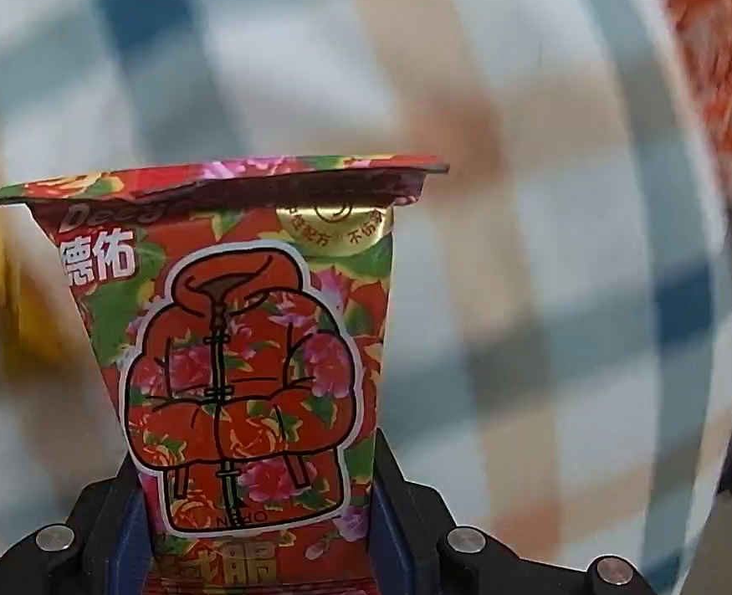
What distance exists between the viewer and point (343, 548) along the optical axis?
9.2cm

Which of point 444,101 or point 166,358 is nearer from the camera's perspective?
point 166,358

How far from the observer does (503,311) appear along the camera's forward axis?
0.431 ft

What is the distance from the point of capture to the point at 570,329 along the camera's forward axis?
13.8 centimetres

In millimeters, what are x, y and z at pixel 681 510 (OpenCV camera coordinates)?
(133, 82, 168)

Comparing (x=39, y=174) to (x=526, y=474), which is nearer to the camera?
(x=39, y=174)

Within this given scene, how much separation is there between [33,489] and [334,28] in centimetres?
14.6

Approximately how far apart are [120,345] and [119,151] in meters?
0.056

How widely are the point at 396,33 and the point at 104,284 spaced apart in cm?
9.0

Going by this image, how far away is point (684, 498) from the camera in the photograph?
6.56 inches

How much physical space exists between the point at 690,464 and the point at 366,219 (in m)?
0.171

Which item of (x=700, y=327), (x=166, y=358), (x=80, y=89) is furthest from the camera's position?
(x=700, y=327)

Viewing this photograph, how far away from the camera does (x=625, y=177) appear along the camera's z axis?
135mm

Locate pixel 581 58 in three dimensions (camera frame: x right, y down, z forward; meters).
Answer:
(0.065, -0.067, 0.127)

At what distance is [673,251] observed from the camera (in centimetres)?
14.4

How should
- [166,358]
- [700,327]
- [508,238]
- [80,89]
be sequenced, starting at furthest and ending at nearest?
[700,327], [508,238], [80,89], [166,358]

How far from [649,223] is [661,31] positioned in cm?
6.5

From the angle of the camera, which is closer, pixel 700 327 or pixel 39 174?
pixel 39 174

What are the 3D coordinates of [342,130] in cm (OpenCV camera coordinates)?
(-0.5, -3.9, 11.7)

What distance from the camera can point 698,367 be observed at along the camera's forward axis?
0.155 m

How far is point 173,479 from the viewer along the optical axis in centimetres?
8.2

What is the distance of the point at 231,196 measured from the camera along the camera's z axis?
0.073 m

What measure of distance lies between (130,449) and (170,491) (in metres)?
0.010
